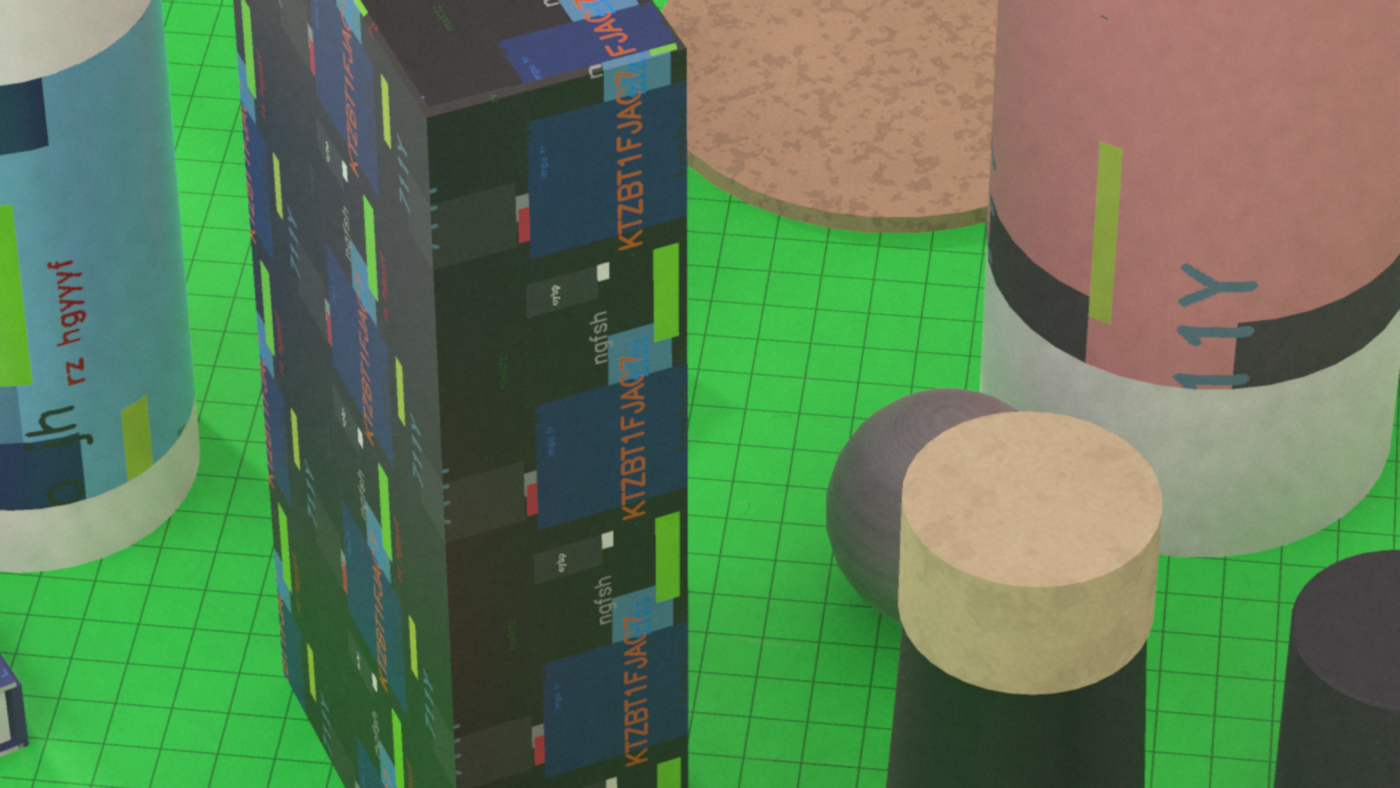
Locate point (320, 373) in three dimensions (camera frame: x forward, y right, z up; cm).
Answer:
(81.9, -6.0, 0.3)

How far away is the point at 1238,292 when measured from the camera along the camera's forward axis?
0.885m

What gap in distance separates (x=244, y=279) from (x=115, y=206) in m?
0.105

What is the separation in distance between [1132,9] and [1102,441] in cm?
25.8

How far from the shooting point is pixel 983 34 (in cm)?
103.5

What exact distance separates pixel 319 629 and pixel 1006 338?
0.139 meters

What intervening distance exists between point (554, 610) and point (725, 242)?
0.211 metres

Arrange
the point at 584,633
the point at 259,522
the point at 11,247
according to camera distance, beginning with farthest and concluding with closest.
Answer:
the point at 259,522 → the point at 11,247 → the point at 584,633

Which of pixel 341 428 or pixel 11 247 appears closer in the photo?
pixel 341 428

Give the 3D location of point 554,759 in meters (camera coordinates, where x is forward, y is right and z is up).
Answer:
(0.814, -0.023, -0.057)

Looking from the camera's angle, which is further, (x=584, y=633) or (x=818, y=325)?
(x=818, y=325)

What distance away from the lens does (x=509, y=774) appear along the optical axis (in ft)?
2.663

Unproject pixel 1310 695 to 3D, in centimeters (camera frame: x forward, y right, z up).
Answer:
(83.9, 9.9, -4.9)

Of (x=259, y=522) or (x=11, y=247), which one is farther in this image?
(x=259, y=522)

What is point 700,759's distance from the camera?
888 mm

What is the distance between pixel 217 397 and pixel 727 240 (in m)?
0.105

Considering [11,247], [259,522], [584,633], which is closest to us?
[584,633]

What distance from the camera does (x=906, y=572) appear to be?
598mm

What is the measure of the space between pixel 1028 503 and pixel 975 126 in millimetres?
423

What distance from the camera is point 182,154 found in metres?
1.013

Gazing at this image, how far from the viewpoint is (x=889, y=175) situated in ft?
3.285

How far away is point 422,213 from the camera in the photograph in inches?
28.98

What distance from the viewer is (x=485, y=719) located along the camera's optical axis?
802 mm
